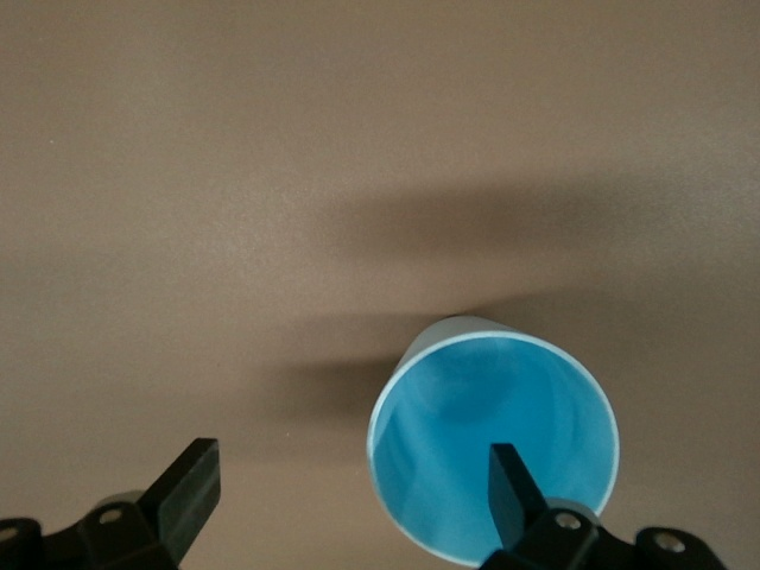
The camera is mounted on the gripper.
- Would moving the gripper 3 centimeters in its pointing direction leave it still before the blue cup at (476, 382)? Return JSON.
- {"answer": true}
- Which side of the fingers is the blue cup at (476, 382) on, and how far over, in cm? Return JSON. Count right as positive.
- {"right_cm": 5.4}
